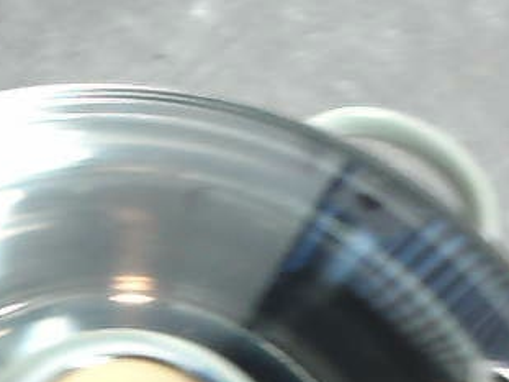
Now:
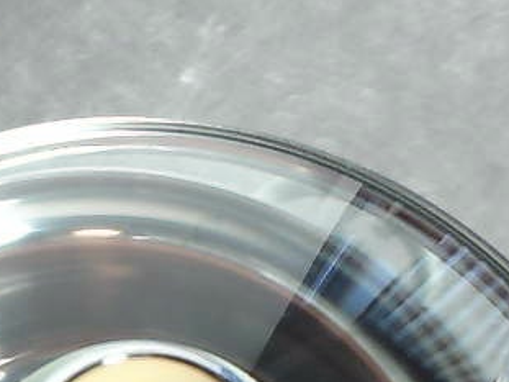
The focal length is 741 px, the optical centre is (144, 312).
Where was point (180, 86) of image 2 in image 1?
[192, 19]
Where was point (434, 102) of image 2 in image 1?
[461, 46]
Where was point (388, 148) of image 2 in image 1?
[413, 94]
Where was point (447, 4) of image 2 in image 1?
out of view
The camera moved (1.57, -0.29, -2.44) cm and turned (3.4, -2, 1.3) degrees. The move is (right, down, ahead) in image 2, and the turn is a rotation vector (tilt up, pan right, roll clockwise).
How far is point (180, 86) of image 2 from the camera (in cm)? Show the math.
In image 1: (192, 19)
Lens distortion: small
Without the rotation = (192, 19) rotated by (-3.4, 2, -1.3) degrees = (211, 67)
Disparity in x = 211 − 180 = 31 px
Pixels from centre = 211 − 144 = 67 px
Depth = (focal length × move right − pixels from centre × move ahead) ÷ disparity = (741 × 1.57 − 67 × (-2.44)) ÷ 31 = (1163.37 − (-163.48)) ÷ 31 = 1326.85 ÷ 31 = 42.8 cm
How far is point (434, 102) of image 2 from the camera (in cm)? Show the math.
In image 1: (461, 46)
Lens distortion: small
Without the rotation = (461, 46) rotated by (-3.4, 2, -1.3) degrees = (480, 84)
Disparity in x = 480 − 434 = 46 px
Pixels from centre = 480 − 144 = 336 px
Depth = (focal length × move right − pixels from centre × move ahead) ÷ disparity = (741 × 1.57 − 336 × (-2.44)) ÷ 46 = (1163.37 − (-819.84)) ÷ 46 = 1983.21 ÷ 46 = 43.1 cm
